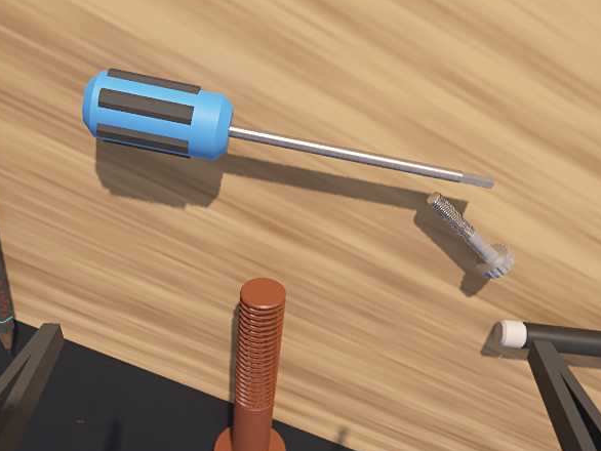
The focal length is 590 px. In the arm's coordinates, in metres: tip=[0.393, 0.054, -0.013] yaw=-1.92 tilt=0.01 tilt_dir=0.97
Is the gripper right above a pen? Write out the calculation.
Pen: at (558, 337)
Going straight down, the gripper lands at: (303, 150)
Error right in the picture ≈ 0.095 m
Error up in the picture ≈ -0.067 m
Picture right, in the arm's axes = (cos(yaw), sin(yaw)) = (cos(-1.92), sin(-1.92)) = (-0.342, -0.940)
Picture up, in the arm's axes = (-sin(yaw), cos(yaw)) = (0.940, -0.342)
Move = error right * picture right + error up * picture up = 0.095 * (-0.342, -0.940) + (-0.067) * (0.940, -0.342) = (-0.095, -0.066) m
New position = tip + move = (0.393, 0.054) + (-0.095, -0.066) = (0.298, -0.012) m
Distance to move = sqrt((-0.095)^2 + (-0.066)^2) = 0.116 m
Lined up (within 0.02 m)? 0.116 >= 0.02, so no
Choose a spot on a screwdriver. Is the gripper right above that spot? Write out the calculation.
Screwdriver: at (208, 126)
Going straight down, the gripper lands at: (303, 150)
Error right in the picture ≈ -0.026 m
Error up in the picture ≈ 0.016 m
Picture right, in the arm's axes = (cos(yaw), sin(yaw)) = (cos(-1.92), sin(-1.92)) = (-0.342, -0.940)
Picture up, in the arm's axes = (-sin(yaw), cos(yaw)) = (0.940, -0.342)
Move = error right * picture right + error up * picture up = -0.026 * (-0.342, -0.940) + 0.016 * (0.940, -0.342) = (0.024, 0.019) m
New position = tip + move = (0.393, 0.054) + (0.024, 0.019) = (0.417, 0.073) m
Distance to move = sqrt(0.024^2 + 0.019^2) = 0.031 m
Lined up (within 0.02 m)? 0.031 >= 0.02, so no
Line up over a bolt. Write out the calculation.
Bolt: at (489, 254)
Going straight down, the gripper lands at: (303, 150)
Error right in the picture ≈ 0.062 m
Error up in the picture ≈ -0.031 m
Picture right, in the arm's axes = (cos(yaw), sin(yaw)) = (cos(-1.92), sin(-1.92)) = (-0.342, -0.940)
Picture up, in the arm's axes = (-sin(yaw), cos(yaw)) = (0.940, -0.342)
Move = error right * picture right + error up * picture up = 0.062 * (-0.342, -0.940) + (-0.031) * (0.940, -0.342) = (-0.050, -0.048) m
New position = tip + move = (0.393, 0.054) + (-0.050, -0.048) = (0.343, 0.006) m
Distance to move = sqrt((-0.050)^2 + (-0.048)^2) = 0.069 m
Already lined up (within 0.02 m)? 0.069 >= 0.02, so no
